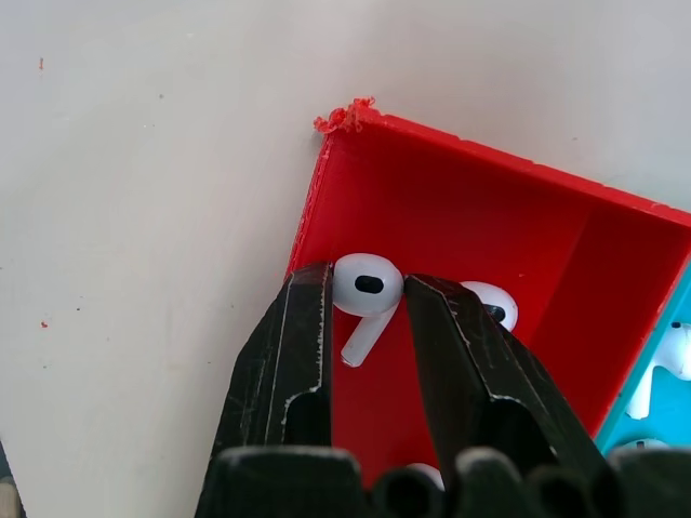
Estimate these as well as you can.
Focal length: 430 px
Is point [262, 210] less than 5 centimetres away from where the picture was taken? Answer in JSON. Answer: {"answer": false}
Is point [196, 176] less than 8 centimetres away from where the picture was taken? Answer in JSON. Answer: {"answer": false}
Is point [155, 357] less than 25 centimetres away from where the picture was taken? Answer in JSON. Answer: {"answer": true}
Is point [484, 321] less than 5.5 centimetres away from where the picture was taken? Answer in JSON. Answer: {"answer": false}
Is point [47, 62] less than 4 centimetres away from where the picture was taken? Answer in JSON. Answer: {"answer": false}
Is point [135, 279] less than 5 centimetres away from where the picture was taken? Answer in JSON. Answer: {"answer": false}
